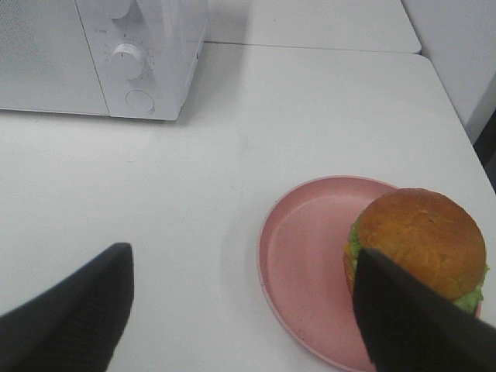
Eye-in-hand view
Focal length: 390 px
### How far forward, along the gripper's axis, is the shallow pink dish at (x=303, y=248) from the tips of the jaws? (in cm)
24.6 cm from the fingertips.

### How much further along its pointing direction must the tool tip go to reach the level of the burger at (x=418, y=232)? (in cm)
Looks like 15.9 cm.

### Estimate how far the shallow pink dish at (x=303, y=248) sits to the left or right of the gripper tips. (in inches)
Maybe 2.4 in to the right.

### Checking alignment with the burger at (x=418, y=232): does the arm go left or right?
Pretty sure it's right.

